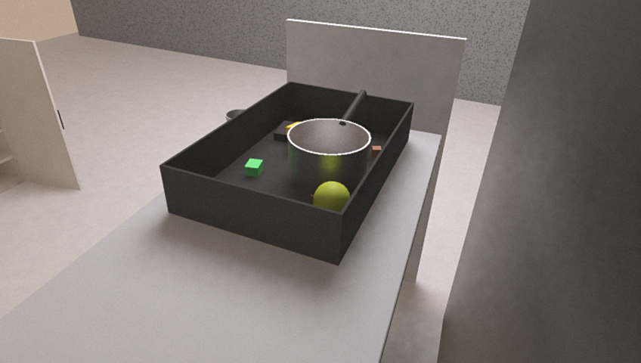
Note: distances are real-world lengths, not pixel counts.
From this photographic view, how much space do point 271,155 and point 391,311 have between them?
0.590 meters

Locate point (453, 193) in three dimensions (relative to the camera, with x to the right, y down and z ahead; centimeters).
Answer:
(78.2, 6.9, 247.5)

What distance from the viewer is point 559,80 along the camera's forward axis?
534 mm

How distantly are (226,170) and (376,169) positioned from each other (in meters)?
0.398

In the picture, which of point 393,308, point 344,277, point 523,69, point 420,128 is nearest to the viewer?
point 393,308

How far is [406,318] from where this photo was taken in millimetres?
1680

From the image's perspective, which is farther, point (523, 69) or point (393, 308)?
point (523, 69)

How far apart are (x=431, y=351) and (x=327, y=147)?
91.9 cm

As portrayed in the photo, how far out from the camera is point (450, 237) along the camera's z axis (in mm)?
2126

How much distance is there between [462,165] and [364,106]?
1.697 metres

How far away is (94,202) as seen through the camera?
7.483 feet

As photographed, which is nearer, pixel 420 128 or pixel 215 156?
pixel 215 156

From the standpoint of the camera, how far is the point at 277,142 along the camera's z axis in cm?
122.3

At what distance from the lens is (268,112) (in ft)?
4.062

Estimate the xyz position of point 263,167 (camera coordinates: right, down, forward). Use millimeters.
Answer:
(-149, -37, 1098)

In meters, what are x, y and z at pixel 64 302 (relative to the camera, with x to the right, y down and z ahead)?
(-0.428, 0.202, 0.703)

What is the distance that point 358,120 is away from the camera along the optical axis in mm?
1298

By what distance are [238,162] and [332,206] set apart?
362 mm

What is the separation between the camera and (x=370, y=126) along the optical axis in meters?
1.293

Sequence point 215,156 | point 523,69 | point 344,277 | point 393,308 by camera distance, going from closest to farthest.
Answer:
point 393,308 → point 344,277 → point 523,69 → point 215,156

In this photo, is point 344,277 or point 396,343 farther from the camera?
point 396,343

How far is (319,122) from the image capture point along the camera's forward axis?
1.095 meters

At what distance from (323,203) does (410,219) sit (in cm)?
20.8
